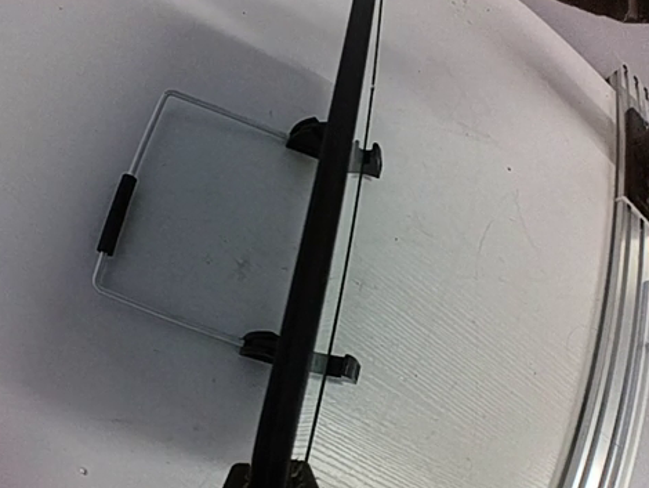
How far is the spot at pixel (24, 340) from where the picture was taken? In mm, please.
228mm
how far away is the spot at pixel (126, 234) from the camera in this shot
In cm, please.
27.5cm
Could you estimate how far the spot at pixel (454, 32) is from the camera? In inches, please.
19.6in
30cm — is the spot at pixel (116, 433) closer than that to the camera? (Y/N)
Y
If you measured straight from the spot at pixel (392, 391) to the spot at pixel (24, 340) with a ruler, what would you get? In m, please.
0.238m
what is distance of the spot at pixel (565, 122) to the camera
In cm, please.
52.5cm
